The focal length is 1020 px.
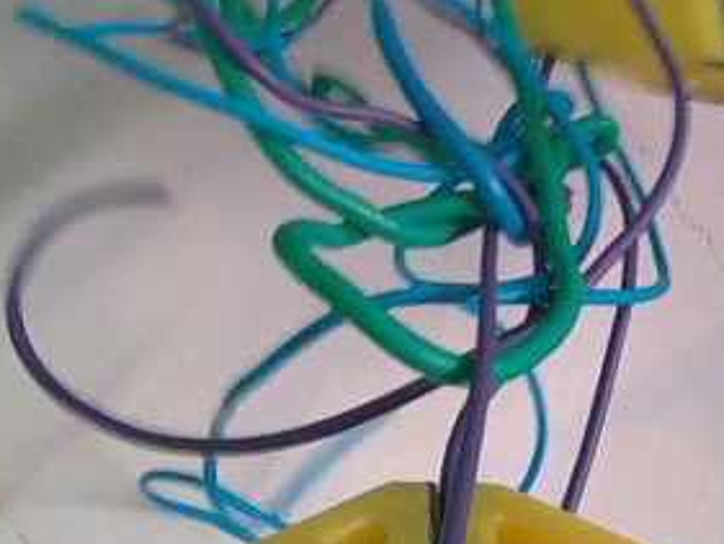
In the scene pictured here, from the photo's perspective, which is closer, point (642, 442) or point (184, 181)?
point (184, 181)

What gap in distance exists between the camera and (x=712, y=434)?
0.317 m

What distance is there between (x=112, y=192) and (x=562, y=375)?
136 mm

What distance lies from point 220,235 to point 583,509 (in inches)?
4.63

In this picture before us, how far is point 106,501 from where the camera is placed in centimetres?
19.7

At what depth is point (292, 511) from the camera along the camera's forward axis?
0.218m

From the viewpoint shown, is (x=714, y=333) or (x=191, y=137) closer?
(x=191, y=137)

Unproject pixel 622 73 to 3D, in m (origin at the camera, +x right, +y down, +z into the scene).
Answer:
(0.043, -0.033, 0.162)

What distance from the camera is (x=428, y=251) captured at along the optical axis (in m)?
0.281

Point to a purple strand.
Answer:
(472, 395)

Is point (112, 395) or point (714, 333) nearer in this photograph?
point (112, 395)

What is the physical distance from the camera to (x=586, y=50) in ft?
0.521

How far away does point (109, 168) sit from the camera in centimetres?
23.2

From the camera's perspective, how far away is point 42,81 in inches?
9.15

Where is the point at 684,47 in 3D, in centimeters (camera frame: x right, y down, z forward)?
(4.8, -3.4, 14.7)

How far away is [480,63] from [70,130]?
0.158 metres

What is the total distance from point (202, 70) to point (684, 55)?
148 mm

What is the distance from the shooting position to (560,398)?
283mm
